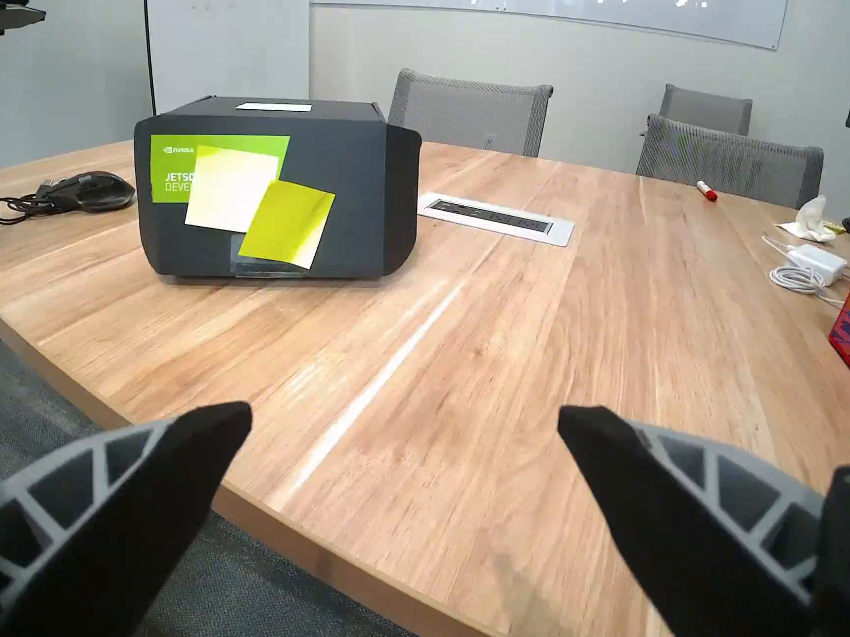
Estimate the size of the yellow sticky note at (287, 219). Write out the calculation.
Actual size ≈ 7.6 cm
Endpoints: (274, 260), (300, 185)
Size in pixels = √((300 − 274)² + (260 − 185)²) = 79 px
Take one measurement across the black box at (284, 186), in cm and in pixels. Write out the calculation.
Actual size ≈ 27.7 cm
Endpoints: (137, 186), (417, 187)
Size in pixels = √((417 − 137)² + (187 − 186)²) = 280 px
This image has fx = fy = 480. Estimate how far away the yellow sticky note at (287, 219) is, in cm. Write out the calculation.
Depth = focal length × actual size ÷ size in pixels = 480 × 7.6 ÷ 79 = 46.2 cm
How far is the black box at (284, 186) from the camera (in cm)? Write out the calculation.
Depth = focal length × actual size ÷ size in pixels = 480 × 27.7 ÷ 280 = 47.5 cm
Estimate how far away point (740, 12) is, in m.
2.136
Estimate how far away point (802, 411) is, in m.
0.348
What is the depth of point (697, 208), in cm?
89.9
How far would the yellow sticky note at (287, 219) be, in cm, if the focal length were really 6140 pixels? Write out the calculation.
Depth = focal length × actual size ÷ size in pixels = 6140 × 7.6 ÷ 79 = 590.7 cm
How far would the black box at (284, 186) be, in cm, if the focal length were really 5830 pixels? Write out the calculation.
Depth = focal length × actual size ÷ size in pixels = 5830 × 27.7 ÷ 280 = 576.8 cm
